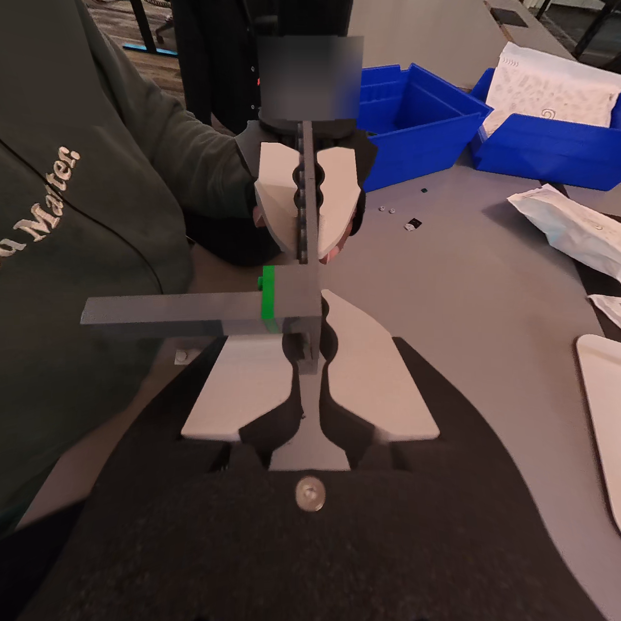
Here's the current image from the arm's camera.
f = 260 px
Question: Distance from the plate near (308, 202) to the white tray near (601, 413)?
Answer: Around 386 mm

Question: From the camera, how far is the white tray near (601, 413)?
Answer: Around 277 mm

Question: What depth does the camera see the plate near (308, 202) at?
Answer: Around 107 mm

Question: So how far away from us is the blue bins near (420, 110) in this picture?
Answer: Around 531 mm

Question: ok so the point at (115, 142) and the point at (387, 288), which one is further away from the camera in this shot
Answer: The point at (387, 288)

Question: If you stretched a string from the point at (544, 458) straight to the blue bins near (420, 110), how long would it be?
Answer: Around 618 mm

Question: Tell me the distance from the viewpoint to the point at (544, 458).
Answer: Around 254 mm

